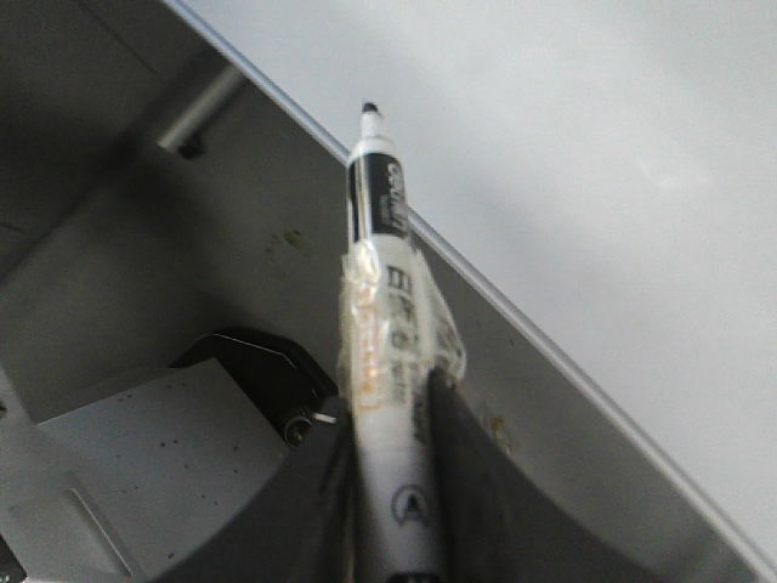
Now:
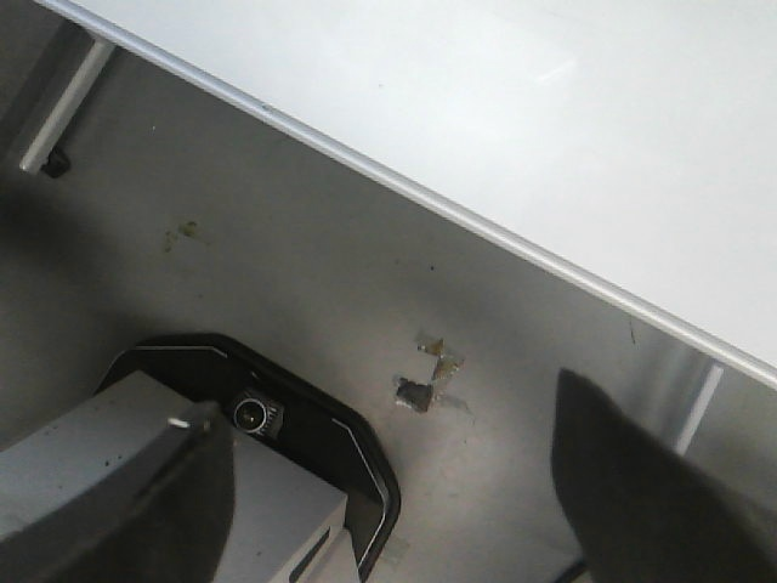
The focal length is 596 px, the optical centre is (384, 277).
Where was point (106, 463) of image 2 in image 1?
[162, 444]
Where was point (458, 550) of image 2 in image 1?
out of view
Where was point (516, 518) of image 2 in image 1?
out of view
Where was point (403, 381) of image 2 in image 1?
hidden
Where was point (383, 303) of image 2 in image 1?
hidden
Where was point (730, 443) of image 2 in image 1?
out of view
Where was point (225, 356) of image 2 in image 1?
[292, 366]
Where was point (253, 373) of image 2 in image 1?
[312, 390]
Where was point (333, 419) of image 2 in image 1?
hidden
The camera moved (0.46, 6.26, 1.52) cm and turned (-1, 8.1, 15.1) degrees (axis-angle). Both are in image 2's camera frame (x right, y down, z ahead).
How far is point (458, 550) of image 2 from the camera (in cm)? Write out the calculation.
Match in image 1: out of view, so can't triangulate
Depth ≈ 103.6 cm
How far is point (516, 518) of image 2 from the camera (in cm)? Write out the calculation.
Match in image 1: out of view, so can't triangulate
Depth ≈ 104.0 cm
